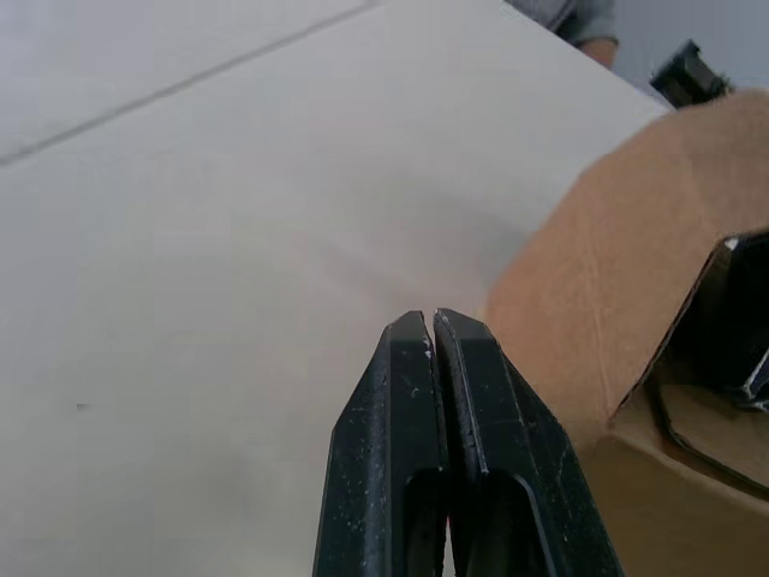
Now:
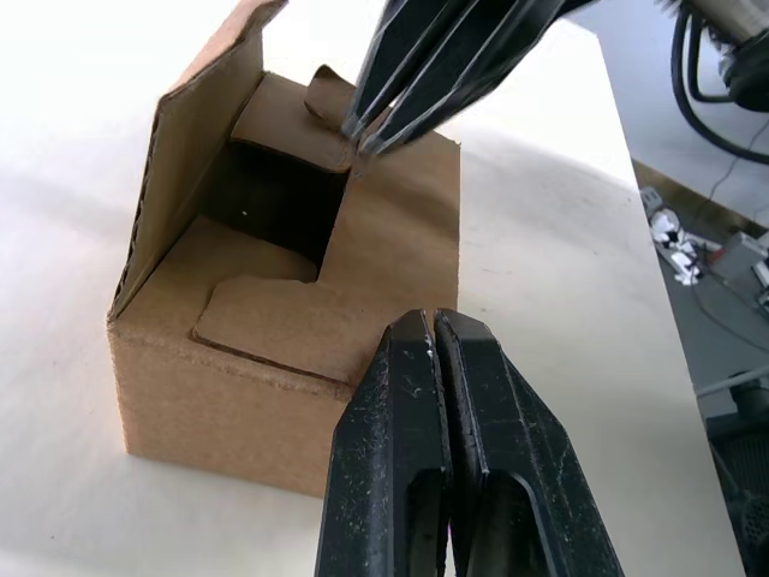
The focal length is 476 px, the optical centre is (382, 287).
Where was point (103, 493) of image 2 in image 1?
hidden
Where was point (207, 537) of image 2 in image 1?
out of view
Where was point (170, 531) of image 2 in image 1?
out of view
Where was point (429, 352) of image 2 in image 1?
on the gripper
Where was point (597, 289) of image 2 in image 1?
out of view
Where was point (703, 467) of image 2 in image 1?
out of view
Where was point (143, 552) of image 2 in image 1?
out of view
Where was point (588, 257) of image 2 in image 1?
out of view
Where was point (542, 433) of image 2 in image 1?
on the gripper
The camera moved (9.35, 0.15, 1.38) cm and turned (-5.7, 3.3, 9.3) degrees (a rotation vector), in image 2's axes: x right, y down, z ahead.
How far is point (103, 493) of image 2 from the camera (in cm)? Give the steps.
In image 1: hidden, so can't triangulate
Depth ≈ 10.9 cm
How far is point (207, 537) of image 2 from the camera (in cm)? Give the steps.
In image 1: out of view, so can't triangulate
Depth ≈ 11.0 cm
